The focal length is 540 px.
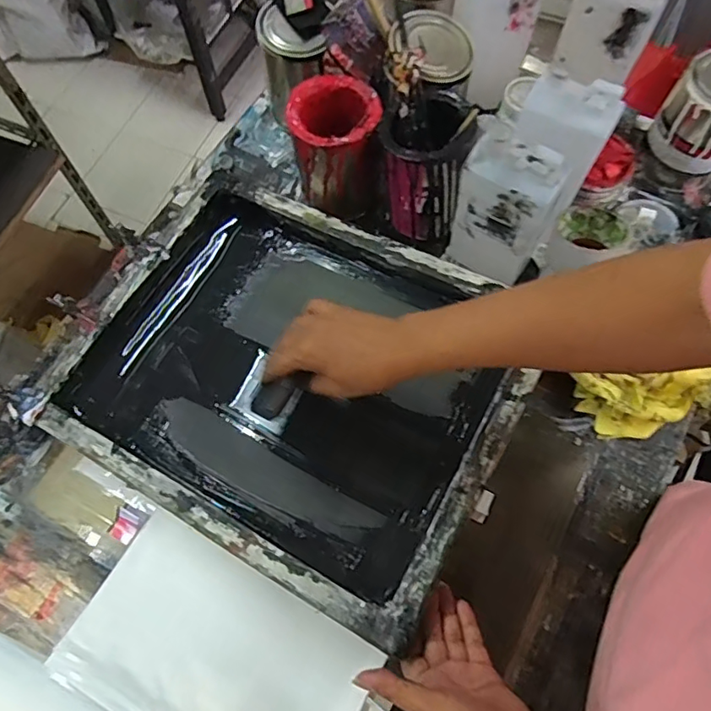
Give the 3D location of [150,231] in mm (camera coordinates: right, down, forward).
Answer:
(-297, -179, 776)

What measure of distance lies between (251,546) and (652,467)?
464 millimetres

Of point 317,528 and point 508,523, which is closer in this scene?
point 317,528

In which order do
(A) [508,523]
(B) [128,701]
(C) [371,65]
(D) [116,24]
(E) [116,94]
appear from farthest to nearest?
(E) [116,94] → (D) [116,24] → (A) [508,523] → (C) [371,65] → (B) [128,701]

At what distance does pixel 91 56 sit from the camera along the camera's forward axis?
209.8 cm

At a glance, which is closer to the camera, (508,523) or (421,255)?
(421,255)

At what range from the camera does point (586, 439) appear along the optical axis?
0.641 m

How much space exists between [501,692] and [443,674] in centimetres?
5.2

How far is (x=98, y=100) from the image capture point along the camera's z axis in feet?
6.632

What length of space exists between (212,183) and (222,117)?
138.1 cm

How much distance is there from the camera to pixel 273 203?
706 mm

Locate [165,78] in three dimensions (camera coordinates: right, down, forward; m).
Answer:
(-0.742, -1.082, 2.094)

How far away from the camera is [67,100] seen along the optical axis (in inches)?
80.25

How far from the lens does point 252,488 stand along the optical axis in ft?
1.923

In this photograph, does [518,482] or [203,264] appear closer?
[203,264]

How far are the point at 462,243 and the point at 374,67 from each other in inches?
9.92

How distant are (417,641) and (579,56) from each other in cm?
71.6

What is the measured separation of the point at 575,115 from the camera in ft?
1.802

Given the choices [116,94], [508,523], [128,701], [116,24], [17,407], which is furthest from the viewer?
[116,94]

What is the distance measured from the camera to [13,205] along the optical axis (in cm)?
120.6

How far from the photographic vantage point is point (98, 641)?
0.554 metres

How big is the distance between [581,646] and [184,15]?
1806mm

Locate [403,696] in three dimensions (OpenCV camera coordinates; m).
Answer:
(0.038, 0.272, 0.427)
